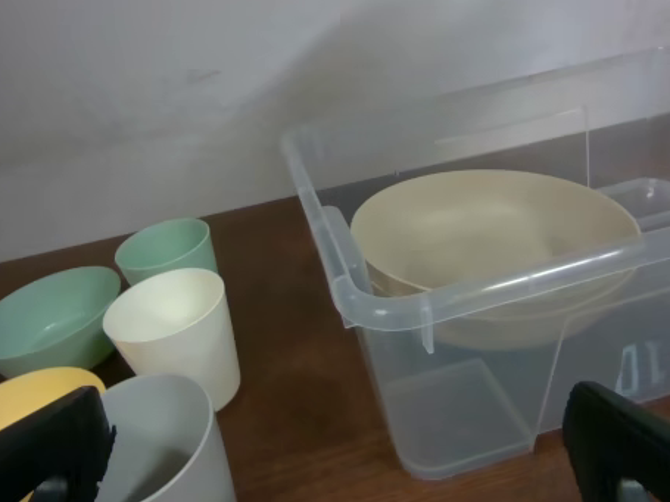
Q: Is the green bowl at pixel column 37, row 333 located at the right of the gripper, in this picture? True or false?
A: false
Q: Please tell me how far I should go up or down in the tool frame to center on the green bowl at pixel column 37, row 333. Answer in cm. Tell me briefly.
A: Go 19.4 cm down.
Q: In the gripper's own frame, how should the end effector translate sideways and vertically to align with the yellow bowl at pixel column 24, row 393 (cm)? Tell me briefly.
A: Go 21.1 cm to the left and 15.8 cm down.
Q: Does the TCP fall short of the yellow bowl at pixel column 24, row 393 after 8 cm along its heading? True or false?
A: true
